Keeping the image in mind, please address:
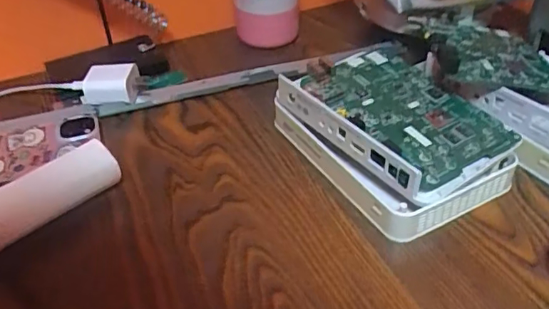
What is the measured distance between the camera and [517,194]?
37.6 centimetres

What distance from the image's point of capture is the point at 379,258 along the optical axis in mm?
340

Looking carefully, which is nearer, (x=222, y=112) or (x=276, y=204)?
(x=276, y=204)

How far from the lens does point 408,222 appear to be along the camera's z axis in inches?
13.37

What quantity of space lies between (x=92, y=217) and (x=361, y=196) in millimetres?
194

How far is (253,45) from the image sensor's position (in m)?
0.521

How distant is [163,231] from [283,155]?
4.40 inches

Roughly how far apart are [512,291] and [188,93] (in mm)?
298

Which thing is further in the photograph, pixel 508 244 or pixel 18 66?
pixel 18 66

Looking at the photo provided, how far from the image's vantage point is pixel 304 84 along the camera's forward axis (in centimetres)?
40.9

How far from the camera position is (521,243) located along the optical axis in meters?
0.344

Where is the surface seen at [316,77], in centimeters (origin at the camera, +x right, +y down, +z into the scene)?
(3.3, -6.1, 41.1)

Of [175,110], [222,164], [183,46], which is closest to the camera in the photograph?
[222,164]

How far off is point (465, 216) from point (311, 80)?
0.153m

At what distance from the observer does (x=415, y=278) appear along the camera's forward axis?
328 mm

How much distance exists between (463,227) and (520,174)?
0.228 ft

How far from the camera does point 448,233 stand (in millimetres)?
353

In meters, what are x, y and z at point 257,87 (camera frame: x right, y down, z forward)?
(-0.015, -0.060, 0.468)

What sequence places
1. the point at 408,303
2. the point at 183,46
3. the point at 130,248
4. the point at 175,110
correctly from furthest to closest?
the point at 183,46
the point at 175,110
the point at 130,248
the point at 408,303

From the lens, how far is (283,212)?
0.376 metres

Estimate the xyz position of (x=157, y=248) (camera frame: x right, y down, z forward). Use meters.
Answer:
(-0.081, 0.065, 0.360)

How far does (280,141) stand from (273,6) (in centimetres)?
12.9

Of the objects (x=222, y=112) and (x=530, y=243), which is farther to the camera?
(x=222, y=112)
